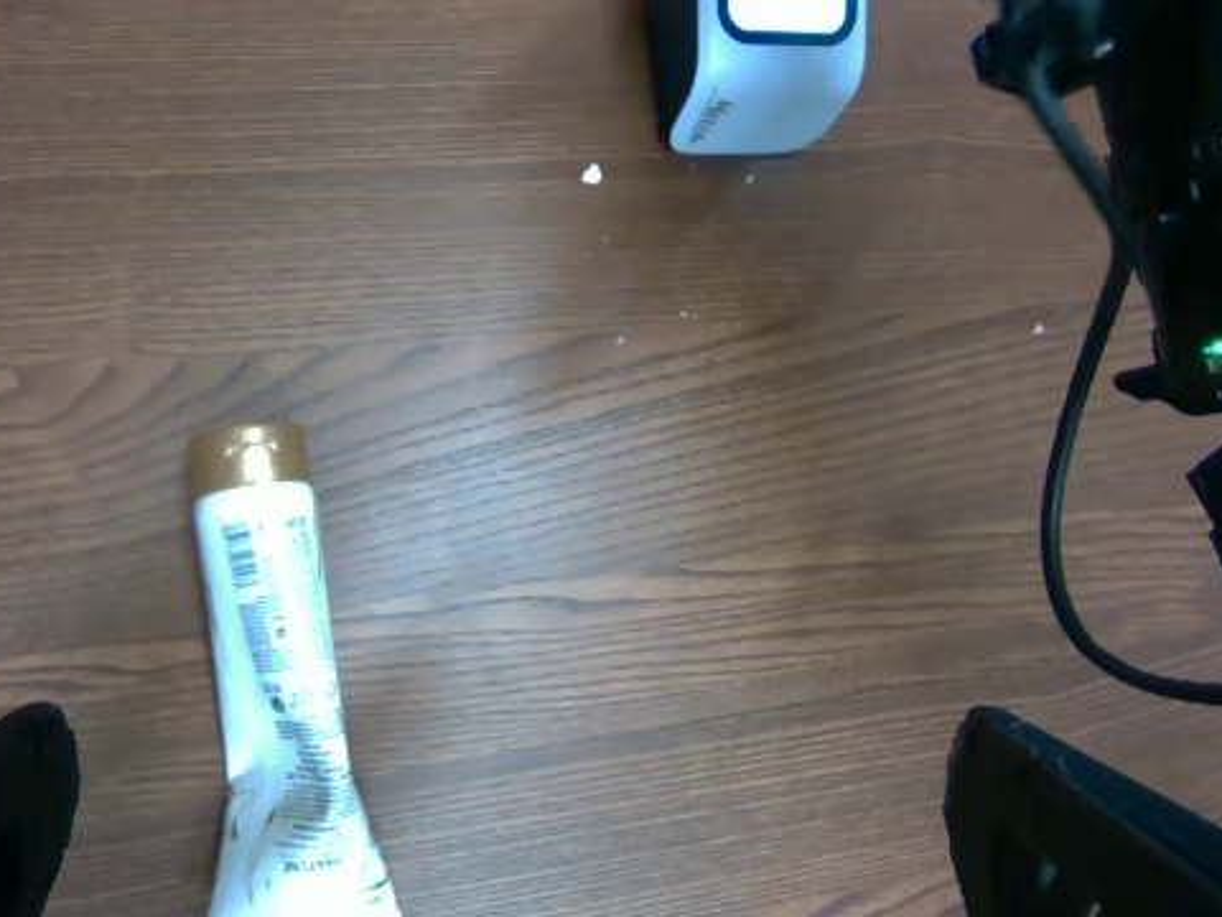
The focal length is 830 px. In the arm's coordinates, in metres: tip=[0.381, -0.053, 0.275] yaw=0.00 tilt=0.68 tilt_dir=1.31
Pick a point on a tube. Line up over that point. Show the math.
Tube: pixel (301, 862)
Where the gripper would land: (368, 655)
Offset right in the picture ~ -0.024 m
Offset up in the picture ~ -0.073 m
Picture right, in the arm's axes = (cos(yaw), sin(yaw)) = (cos(0.00), sin(0.00)) = (1.000, 0.000)
Picture up, in the arm's axes = (-sin(yaw), cos(yaw)) = (0.000, 1.000)
Move = offset right * picture right + offset up * picture up = -0.024 * (1.000, 0.000) + (-0.073) * (0.000, 1.000) = (-0.024, -0.073) m
Target = tip + move = (0.381, -0.053) + (-0.024, -0.073) = (0.357, -0.126) m
Distance to move = sqrt((-0.024)**2 + (-0.073)**2) = 0.077 m
Lined up before the move (within 0.02 m)? 0.077 >= 0.02, so no
